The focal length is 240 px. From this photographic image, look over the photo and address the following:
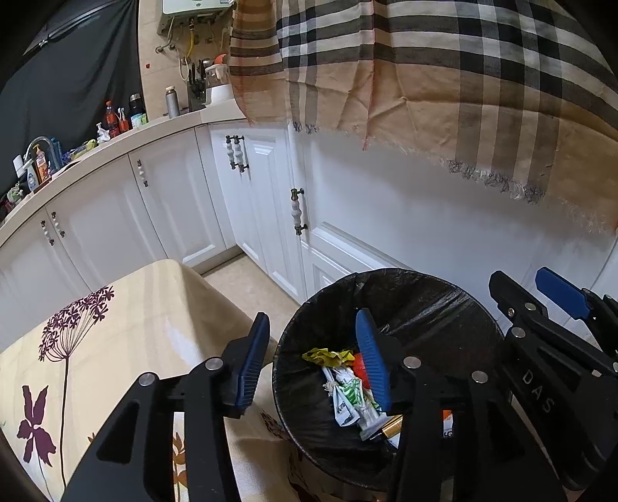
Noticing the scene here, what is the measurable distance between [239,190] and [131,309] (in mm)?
705

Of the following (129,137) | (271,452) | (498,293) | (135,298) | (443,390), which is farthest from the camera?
(129,137)

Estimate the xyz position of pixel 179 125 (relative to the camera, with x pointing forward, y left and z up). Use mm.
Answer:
(707, 515, 520)

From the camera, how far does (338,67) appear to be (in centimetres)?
22.0

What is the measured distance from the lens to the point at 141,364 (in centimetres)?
14.2

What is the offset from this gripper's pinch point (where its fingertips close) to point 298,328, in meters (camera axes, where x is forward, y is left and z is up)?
(0.143, 0.016, -0.048)

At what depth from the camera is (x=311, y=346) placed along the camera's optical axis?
29.2 centimetres

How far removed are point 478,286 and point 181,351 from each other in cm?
36.0

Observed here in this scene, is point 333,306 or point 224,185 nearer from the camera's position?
point 333,306

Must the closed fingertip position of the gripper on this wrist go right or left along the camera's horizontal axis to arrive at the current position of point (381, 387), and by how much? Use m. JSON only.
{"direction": "right", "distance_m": 0.025}

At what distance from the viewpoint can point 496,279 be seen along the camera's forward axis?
4.49 inches

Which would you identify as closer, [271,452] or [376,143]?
[271,452]

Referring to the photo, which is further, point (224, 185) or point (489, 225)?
point (224, 185)

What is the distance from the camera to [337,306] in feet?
1.025

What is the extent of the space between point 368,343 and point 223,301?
0.896 ft

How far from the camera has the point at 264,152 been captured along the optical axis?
1.840ft

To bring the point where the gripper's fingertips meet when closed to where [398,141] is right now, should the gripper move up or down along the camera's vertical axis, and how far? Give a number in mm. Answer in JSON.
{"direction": "up", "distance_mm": 161}

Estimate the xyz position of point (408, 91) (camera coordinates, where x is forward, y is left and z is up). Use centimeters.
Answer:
(18.4, -9.9, 17.3)

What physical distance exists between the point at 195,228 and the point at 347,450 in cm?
105.6

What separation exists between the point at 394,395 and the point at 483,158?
0.218 m

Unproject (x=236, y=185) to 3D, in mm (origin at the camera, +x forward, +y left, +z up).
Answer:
(815, 278, 270)

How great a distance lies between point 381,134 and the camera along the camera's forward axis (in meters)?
0.227

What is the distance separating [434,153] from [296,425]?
298 mm

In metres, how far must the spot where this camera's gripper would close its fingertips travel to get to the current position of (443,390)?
0.082

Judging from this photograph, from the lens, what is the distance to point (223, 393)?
0.066m

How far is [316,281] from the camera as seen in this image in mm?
662

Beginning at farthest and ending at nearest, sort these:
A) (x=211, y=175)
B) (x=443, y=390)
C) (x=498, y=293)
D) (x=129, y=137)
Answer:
(x=211, y=175)
(x=129, y=137)
(x=498, y=293)
(x=443, y=390)
